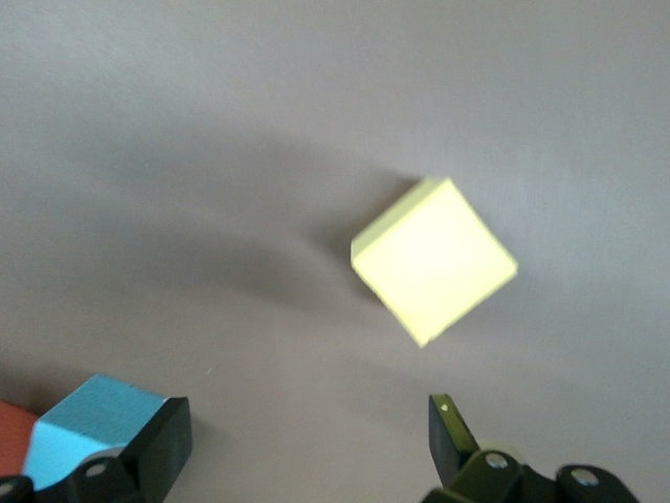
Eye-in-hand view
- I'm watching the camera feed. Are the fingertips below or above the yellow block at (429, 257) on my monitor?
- Below
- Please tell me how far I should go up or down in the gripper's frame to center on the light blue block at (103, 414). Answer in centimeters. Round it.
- Down 5 centimetres
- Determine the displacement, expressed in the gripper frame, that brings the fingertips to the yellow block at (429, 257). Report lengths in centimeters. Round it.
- Right 6 centimetres / up 5 centimetres / forward 5 centimetres
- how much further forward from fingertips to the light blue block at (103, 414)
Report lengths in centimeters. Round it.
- 8 centimetres
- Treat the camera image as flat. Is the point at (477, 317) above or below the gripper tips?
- Above
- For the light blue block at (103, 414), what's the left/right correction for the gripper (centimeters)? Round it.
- Left 13 centimetres
